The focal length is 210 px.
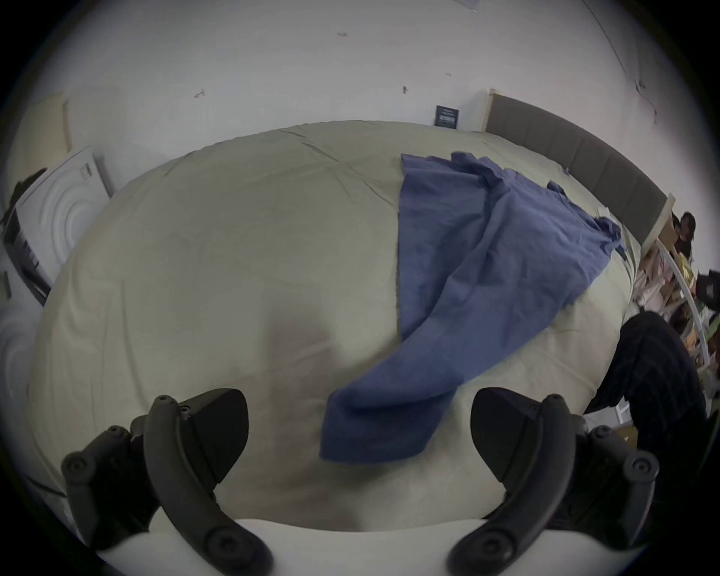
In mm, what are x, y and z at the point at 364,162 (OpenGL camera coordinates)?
(6, 188, -282)

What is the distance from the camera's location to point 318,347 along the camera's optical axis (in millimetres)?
127

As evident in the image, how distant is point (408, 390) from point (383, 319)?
4.9 cm

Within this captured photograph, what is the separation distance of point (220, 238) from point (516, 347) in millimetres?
279

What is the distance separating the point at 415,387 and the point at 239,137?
75.4cm

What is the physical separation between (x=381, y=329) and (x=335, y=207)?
5.49 inches

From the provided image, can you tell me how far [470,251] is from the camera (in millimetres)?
170

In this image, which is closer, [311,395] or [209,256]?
[311,395]

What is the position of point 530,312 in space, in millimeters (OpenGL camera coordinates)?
(138, -19, -138)

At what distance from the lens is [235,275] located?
0.158m

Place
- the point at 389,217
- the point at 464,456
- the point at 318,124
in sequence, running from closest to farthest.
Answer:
1. the point at 464,456
2. the point at 389,217
3. the point at 318,124

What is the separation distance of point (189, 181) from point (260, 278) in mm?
350

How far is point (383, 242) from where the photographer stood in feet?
0.588

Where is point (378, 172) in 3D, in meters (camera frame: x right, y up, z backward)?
(0.025, 0.159, -0.262)

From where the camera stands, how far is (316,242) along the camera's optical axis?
7.04 inches

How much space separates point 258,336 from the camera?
0.129m

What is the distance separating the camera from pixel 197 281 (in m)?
0.154

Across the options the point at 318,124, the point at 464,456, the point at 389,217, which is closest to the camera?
the point at 464,456

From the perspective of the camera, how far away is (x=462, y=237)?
182mm

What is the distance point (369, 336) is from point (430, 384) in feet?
0.154

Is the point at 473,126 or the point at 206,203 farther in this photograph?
the point at 473,126

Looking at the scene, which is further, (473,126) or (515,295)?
(473,126)

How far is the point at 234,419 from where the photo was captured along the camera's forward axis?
0.226 ft
